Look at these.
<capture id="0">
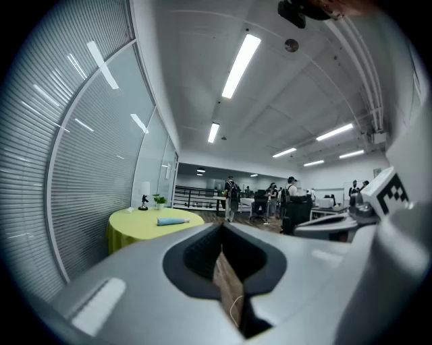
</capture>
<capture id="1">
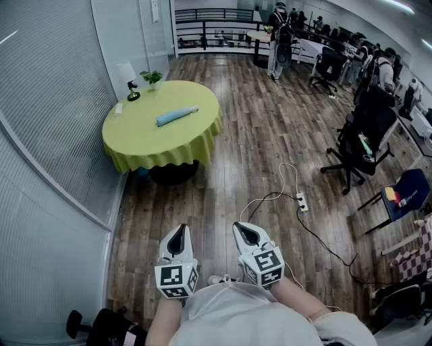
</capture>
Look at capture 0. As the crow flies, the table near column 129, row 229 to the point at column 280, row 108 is 428 cm.
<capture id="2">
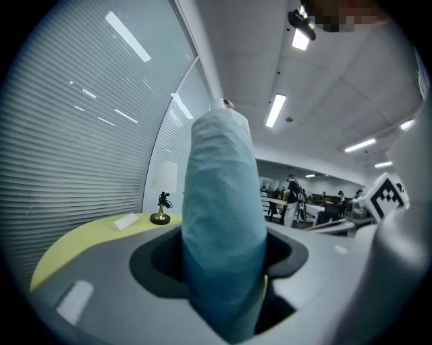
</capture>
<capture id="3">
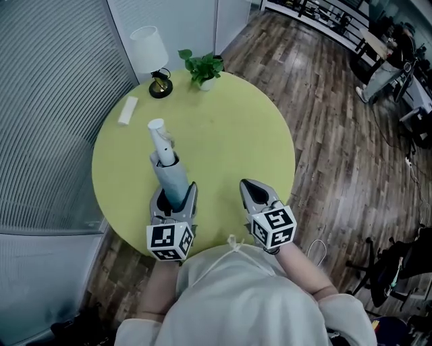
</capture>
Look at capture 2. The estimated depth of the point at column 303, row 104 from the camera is 218 cm.
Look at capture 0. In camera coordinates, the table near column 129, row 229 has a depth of 58 cm.
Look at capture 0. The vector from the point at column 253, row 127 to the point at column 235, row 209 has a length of 329 cm.
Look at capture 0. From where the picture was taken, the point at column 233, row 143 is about 512 cm away.
